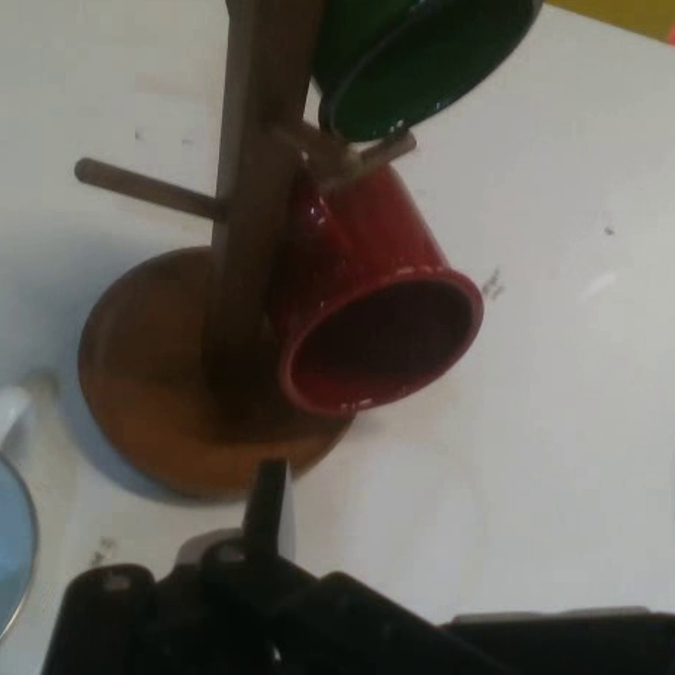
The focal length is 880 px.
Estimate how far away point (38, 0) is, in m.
0.599
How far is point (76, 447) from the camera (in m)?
0.430
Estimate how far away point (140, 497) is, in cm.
42.3
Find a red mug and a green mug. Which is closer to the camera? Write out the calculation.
Red mug: pixel (373, 315), depth ≈ 43.4 cm
Green mug: pixel (412, 68), depth ≈ 34.3 cm
Compare the depths: 34.3 < 43.4
Closer to the camera: green mug
